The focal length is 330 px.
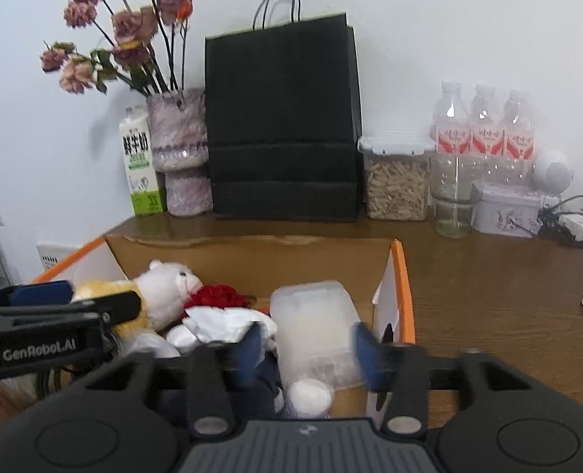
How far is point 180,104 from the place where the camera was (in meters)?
0.524

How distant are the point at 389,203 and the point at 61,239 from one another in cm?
109.8

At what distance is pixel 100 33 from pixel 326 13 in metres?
0.589

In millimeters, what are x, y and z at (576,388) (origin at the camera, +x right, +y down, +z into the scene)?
(221, 117, 162)

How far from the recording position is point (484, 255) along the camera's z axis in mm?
375

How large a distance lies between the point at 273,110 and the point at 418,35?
0.955ft

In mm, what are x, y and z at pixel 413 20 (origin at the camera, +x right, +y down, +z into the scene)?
(206, -382, 456)

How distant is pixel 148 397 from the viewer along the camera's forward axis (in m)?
0.065

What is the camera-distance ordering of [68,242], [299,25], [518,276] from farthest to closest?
1. [68,242]
2. [299,25]
3. [518,276]

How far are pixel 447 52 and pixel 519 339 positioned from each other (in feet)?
1.571

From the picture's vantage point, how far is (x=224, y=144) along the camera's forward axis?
21.22 inches

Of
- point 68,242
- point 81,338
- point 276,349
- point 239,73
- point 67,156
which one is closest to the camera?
point 81,338

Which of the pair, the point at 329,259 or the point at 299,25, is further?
the point at 299,25

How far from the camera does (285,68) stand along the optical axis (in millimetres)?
461

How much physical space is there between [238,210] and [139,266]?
0.808ft

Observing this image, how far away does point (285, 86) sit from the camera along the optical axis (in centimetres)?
47.2

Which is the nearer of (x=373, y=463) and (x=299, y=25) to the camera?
(x=373, y=463)

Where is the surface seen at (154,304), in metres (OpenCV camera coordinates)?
(-0.122, 0.059, 0.268)

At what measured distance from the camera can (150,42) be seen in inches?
17.18

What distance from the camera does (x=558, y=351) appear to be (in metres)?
0.203

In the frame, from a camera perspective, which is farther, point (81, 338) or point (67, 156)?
point (67, 156)

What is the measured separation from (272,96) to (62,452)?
0.516 m

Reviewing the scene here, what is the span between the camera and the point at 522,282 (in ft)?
1.008
